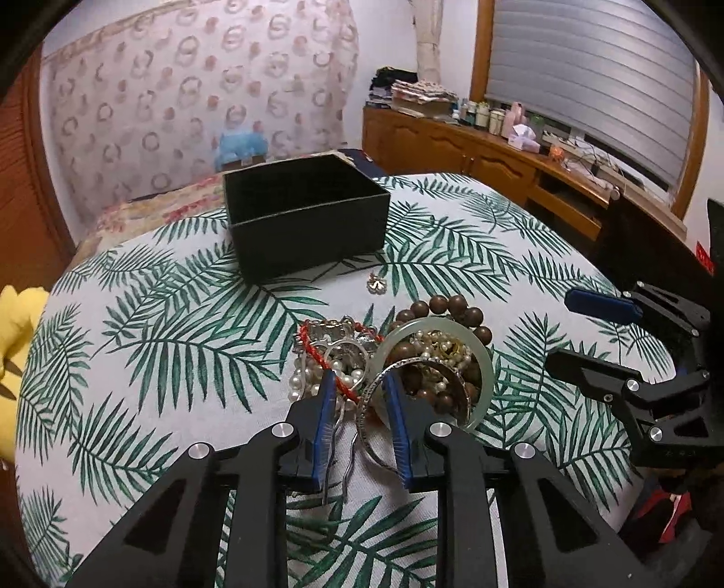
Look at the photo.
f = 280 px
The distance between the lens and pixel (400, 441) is 8 cm.
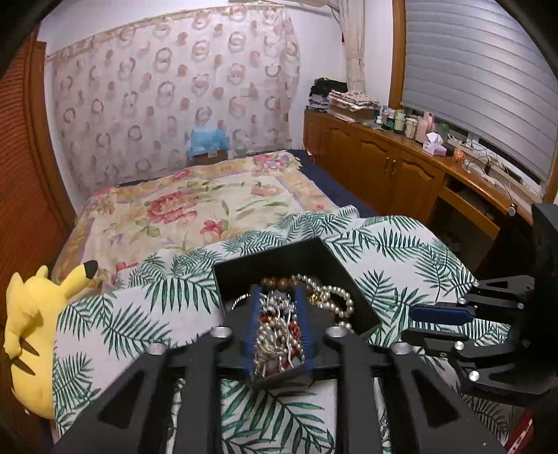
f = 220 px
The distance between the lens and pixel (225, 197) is 98 cm.
